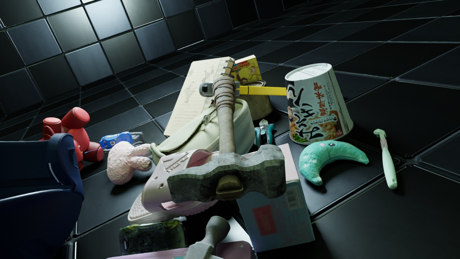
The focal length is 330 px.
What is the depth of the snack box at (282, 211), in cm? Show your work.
Endpoints: (278, 145), (308, 242)
Physical size ~ 13.1 cm
Size in the image = sqrt((308 - 278)**2 + (242 - 145)**2) = 102 px
Distance = focal length * physical size / size in the image = 330 * 13.1 / 102 = 42.4 cm
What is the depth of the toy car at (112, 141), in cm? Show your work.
Endpoints: (99, 144), (131, 135)
Physical size ~ 7.8 cm
Size in the image = sqrt((131 - 99)**2 + (144 - 135)**2) = 33 px
Distance = focal length * physical size / size in the image = 330 * 7.8 / 33 = 78.0 cm
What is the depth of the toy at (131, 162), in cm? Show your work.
Endpoints: (107, 162), (152, 162)
Physical size ~ 9.8 cm
Size in the image = 152 - 107 = 45 px
Distance = focal length * physical size / size in the image = 330 * 9.8 / 45 = 71.9 cm
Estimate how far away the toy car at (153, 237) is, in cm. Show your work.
Endpoints: (119, 241), (185, 232)
Physical size ~ 9.4 cm
Size in the image = sqrt((185 - 119)**2 + (241 - 232)**2) = 67 px
Distance = focal length * physical size / size in the image = 330 * 9.4 / 67 = 46.3 cm
